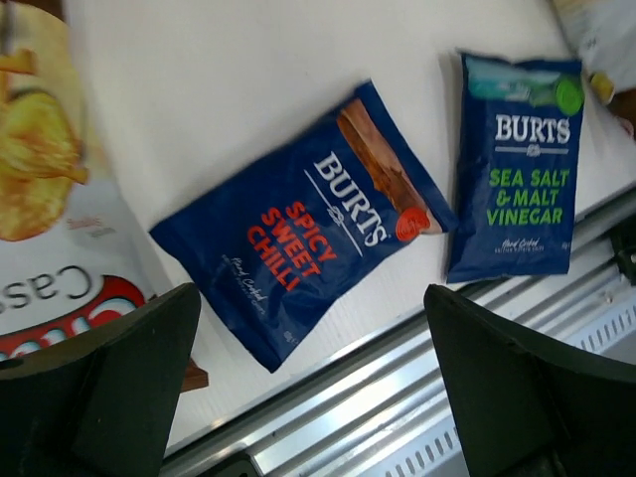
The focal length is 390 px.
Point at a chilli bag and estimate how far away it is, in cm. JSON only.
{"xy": [308, 224], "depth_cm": 27.5}
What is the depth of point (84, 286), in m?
0.207
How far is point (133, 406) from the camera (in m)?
0.094
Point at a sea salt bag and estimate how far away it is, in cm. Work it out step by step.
Location: (517, 164)
Endpoints: (510, 276), (524, 61)
Span in pixels = sqrt((524 - 510)^2 + (276 - 61)^2) = 215 px
True span: about 18.7 cm
Depth = focal length * true span / span in pixels = 390 * 18.7 / 215 = 33.9 cm
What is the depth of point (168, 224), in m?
0.273
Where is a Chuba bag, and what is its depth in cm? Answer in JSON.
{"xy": [40, 199], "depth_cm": 19.6}
